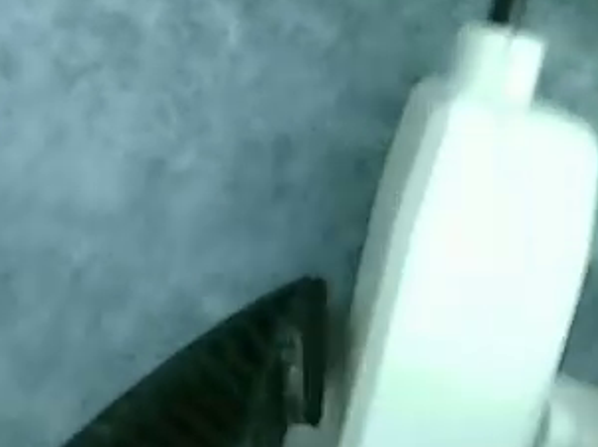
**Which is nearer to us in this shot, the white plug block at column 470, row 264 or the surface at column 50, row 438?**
The white plug block at column 470, row 264.

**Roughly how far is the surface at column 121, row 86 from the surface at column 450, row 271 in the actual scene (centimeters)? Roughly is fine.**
5 cm.

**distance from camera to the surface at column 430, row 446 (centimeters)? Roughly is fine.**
10 cm.

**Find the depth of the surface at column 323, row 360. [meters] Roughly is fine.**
0.12 m.

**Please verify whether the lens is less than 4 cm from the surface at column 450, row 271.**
Nope.

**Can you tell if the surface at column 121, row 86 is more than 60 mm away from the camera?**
Yep.

